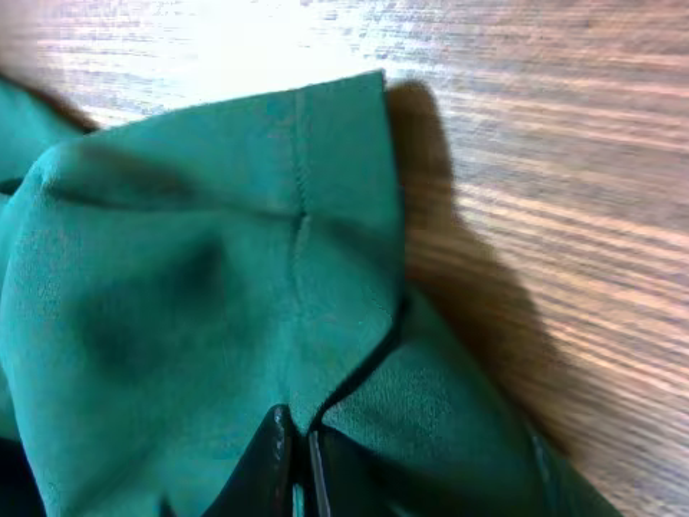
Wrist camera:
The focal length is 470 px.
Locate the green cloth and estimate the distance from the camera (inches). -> column 184, row 273, 4.7 in
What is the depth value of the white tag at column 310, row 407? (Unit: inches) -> I can't tell, because I don't see any white tag.
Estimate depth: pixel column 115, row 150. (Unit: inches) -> Somewhere near 4.9 in.
